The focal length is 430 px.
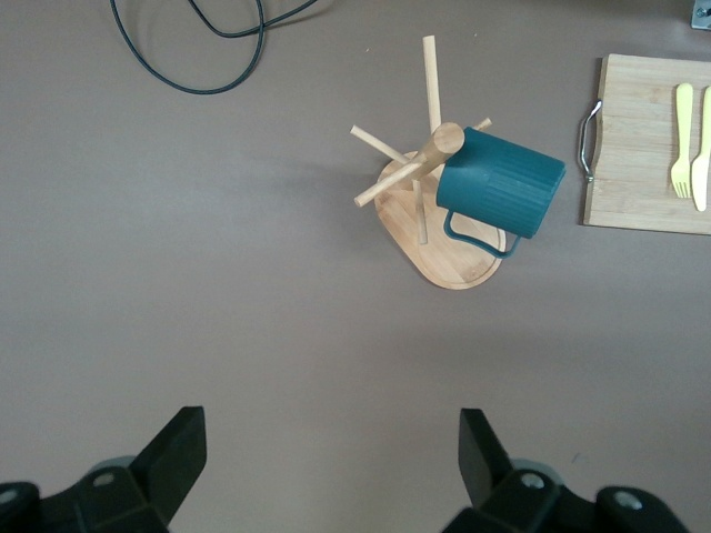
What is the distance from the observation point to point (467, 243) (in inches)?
24.52

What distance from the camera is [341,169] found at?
622mm

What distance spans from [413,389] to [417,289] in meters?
0.15

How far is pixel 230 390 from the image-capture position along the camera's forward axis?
64.6cm

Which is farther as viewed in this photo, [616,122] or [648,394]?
[648,394]

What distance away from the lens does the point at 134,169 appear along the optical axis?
24.26 inches

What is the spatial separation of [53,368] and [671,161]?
95.3 cm

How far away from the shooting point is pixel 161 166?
24.28 inches

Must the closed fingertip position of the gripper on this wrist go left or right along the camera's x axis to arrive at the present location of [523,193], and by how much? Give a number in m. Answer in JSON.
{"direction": "right", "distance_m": 0.151}

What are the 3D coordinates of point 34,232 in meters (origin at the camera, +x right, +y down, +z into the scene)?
(-0.471, -0.056, 0.620)

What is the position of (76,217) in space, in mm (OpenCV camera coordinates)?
(-411, -79, 620)

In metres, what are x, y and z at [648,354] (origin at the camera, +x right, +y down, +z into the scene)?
(0.441, 0.128, 0.651)

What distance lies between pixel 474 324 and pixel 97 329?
562 millimetres

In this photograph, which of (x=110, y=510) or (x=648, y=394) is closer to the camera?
(x=110, y=510)

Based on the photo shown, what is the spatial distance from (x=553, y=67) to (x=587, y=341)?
0.41 meters

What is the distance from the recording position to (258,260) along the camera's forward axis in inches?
24.82

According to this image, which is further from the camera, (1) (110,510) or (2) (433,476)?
(2) (433,476)

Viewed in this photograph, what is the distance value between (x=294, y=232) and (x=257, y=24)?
0.974 ft

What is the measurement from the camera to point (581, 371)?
652mm

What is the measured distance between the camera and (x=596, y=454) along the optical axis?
0.66 metres

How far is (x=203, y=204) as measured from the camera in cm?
62.2

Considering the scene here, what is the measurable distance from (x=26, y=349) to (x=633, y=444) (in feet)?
3.07

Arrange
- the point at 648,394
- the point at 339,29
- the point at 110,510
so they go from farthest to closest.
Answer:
1. the point at 648,394
2. the point at 339,29
3. the point at 110,510

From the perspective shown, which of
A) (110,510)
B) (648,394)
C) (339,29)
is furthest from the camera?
(648,394)

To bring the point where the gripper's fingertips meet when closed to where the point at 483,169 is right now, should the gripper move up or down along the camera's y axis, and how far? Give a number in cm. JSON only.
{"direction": "up", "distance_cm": 15.0}

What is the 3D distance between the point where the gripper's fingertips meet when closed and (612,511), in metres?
0.10

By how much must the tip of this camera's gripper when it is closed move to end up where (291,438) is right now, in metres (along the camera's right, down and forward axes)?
(-0.092, 0.192, 0.489)
